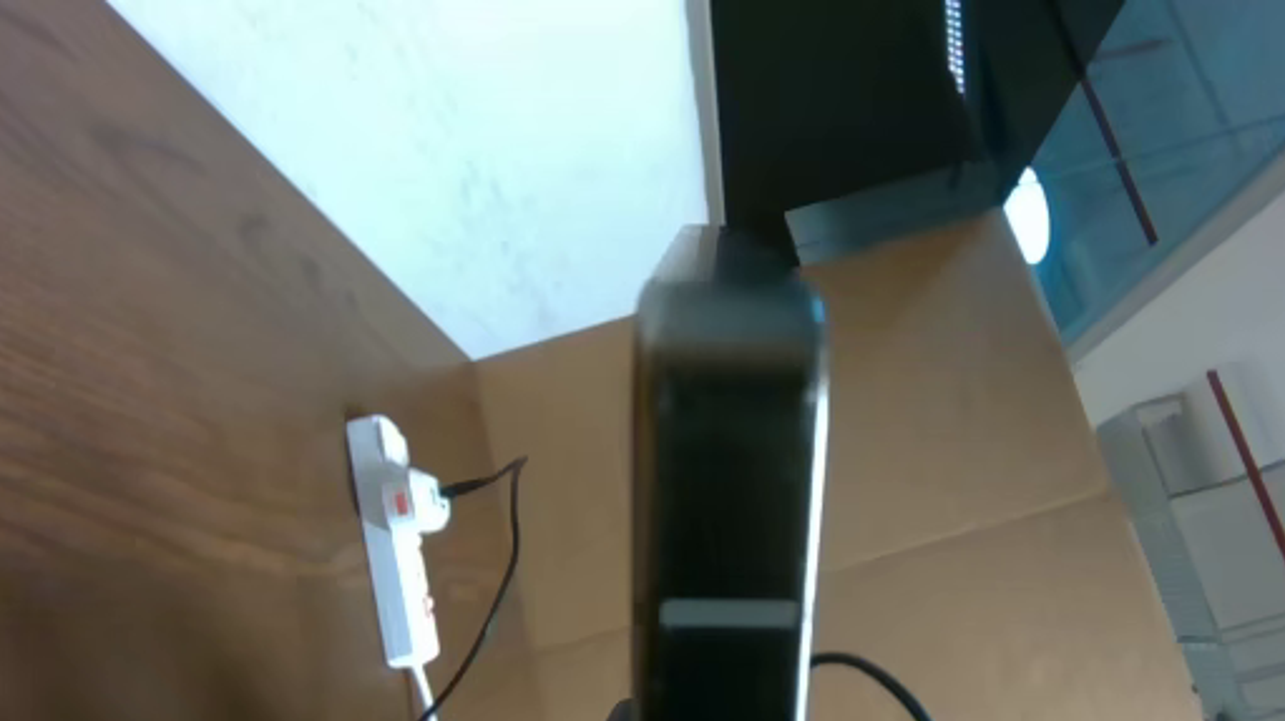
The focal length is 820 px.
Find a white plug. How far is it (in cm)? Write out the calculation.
Pixel: (406, 511)
Edge pixels: (387, 418), (431, 660)
Span in pixels = √((431 - 387)² + (660 - 418)²) = 246 px
True span ≈ 20.4 cm
Depth = focal length × true span / span in pixels = 820 × 20.4 / 246 = 68.0 cm
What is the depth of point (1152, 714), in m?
0.974
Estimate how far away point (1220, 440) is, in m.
3.042
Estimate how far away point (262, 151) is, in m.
0.644
